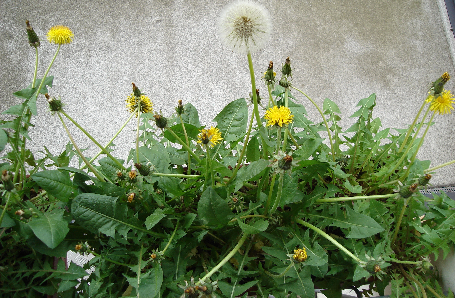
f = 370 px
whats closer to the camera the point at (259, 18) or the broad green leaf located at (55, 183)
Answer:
The point at (259, 18) is in front.
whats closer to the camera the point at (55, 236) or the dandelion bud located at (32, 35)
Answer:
The point at (55, 236) is in front.
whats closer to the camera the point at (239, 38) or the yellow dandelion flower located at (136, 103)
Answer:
The point at (239, 38) is in front.
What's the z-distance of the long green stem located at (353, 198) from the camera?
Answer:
It's 41.0 centimeters away.
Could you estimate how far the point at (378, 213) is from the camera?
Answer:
Estimated at 45.0 centimeters.
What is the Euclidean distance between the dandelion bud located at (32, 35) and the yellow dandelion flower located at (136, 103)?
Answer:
The distance is about 16.3 centimeters.
